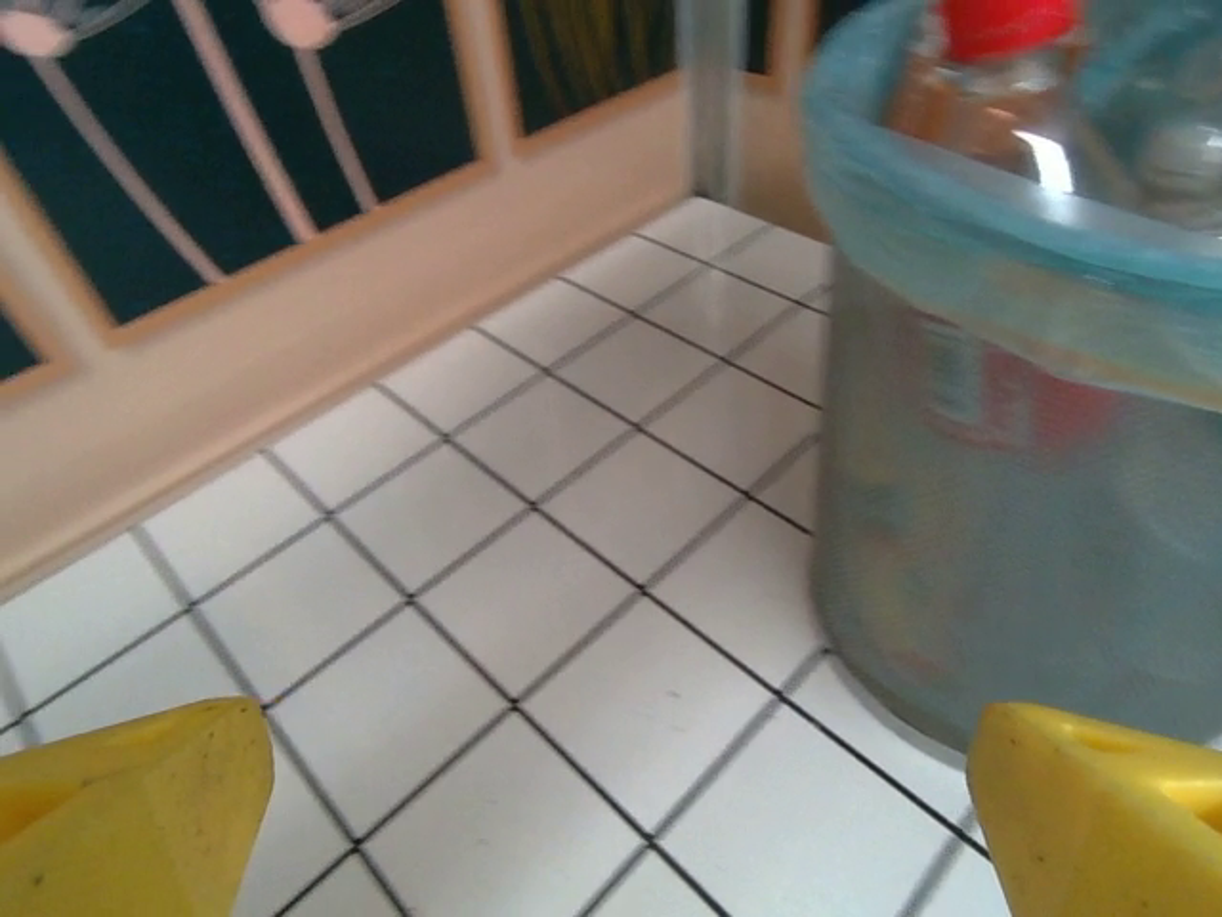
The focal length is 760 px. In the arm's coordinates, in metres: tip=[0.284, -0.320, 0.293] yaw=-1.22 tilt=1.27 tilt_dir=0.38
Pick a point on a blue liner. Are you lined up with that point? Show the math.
Blue liner: pixel (955, 211)
Going straight down, the gripper lands: below the image
Gap right in the image ~ 0.081 m
Gap up in the image ~ 0.127 m
Image right, in the arm's axes = (cos(yaw), sin(yaw)) = (cos(-1.22), sin(-1.22)) = (0.344, -0.939)
Image up, in the arm's axes = (-sin(yaw), cos(yaw)) = (0.939, 0.344)
Move = gap right * image right + gap up * image up = 0.081 * (0.344, -0.939) + 0.127 * (0.939, 0.344) = (0.147, -0.032) m
Goal = tip + move = (0.284, -0.320) + (0.147, -0.032) = (0.431, -0.352) m
Distance to move = sqrt(0.147**2 + (-0.032)**2) = 0.150 m
Lined up (within 0.02 m)? 0.150 >= 0.02, so no
